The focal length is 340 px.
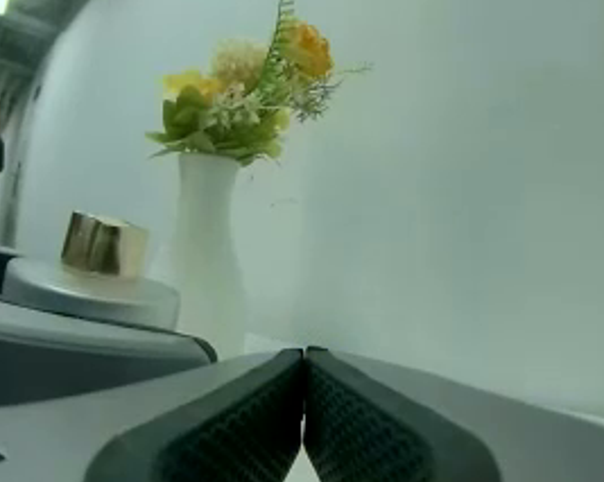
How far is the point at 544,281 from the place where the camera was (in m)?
0.280

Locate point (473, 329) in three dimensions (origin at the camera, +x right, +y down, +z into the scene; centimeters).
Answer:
(16.8, 9.2, 32.1)

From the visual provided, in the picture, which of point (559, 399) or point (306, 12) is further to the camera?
point (306, 12)

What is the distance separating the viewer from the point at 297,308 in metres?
0.460

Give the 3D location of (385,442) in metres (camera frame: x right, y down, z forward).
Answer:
(0.019, 0.047, 0.075)

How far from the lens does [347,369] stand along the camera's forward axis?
105 mm

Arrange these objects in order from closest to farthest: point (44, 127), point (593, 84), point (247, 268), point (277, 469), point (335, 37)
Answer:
point (277, 469)
point (593, 84)
point (335, 37)
point (247, 268)
point (44, 127)

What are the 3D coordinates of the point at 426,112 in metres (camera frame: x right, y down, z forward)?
(0.142, -0.142, 0.352)

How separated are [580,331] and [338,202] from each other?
29.5 cm

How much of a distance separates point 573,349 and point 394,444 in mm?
297

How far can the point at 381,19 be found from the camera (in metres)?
0.388

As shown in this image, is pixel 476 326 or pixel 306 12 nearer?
pixel 476 326

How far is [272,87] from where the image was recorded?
233mm

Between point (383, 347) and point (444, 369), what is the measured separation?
71 mm

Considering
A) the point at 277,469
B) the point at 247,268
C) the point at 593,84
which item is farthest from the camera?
the point at 247,268

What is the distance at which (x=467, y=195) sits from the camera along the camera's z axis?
32.6 centimetres

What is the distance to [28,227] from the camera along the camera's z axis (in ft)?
6.089

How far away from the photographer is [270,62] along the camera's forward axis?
22.1 centimetres

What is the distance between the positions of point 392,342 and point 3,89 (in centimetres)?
546.5

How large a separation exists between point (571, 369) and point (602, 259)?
0.103 metres

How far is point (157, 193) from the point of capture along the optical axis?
753 mm

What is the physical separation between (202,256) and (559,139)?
34.5 centimetres

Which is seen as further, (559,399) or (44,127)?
(44,127)
